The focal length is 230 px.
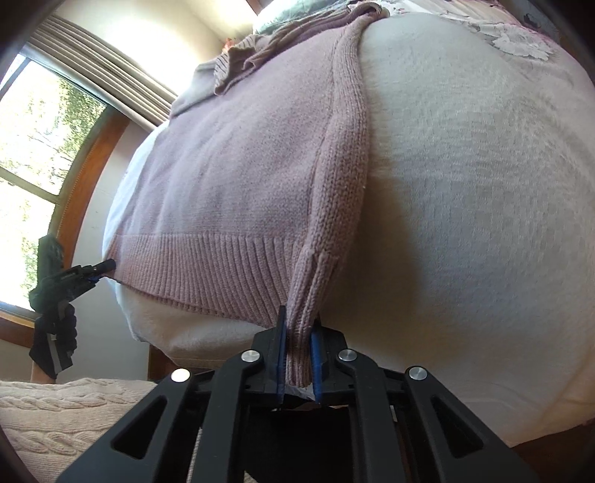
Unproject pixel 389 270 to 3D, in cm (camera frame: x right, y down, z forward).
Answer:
(4.5, 0.9, 10.5)

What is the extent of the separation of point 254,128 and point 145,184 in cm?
28.5

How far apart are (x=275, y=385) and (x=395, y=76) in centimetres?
16.2

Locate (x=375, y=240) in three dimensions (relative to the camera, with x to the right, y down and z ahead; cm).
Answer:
(3.7, -0.6, 10.5)

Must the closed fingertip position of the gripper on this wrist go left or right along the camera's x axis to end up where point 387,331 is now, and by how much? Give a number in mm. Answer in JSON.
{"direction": "right", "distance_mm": 48}

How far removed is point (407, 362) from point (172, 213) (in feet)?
0.824

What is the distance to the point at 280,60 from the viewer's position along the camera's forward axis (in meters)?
0.186

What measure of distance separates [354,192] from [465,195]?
0.051 meters

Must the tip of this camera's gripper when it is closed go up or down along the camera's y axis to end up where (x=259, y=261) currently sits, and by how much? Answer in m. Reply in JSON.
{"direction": "up", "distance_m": 0.031}

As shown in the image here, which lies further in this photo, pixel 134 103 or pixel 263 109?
pixel 134 103

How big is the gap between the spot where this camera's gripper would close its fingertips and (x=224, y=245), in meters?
0.073

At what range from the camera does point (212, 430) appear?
4.3cm

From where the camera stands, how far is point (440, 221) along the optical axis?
85 mm

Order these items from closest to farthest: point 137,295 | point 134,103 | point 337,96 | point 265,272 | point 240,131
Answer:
point 337,96, point 265,272, point 240,131, point 137,295, point 134,103

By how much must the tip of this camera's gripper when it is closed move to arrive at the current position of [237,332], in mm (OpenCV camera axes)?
(-56, 37, 64)

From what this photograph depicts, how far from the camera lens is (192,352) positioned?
22.9cm

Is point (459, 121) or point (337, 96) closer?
point (459, 121)

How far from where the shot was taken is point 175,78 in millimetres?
1060

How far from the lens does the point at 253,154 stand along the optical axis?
140 millimetres

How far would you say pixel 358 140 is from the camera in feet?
0.306

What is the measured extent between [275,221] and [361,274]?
0.177ft

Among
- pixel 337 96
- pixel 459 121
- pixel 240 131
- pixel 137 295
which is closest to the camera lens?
pixel 459 121

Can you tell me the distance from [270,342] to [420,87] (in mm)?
149

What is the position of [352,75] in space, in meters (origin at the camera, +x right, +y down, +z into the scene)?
(0.032, -0.104, 0.101)

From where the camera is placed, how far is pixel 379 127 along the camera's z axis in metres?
0.094

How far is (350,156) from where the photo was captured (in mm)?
92

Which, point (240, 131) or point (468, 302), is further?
point (240, 131)
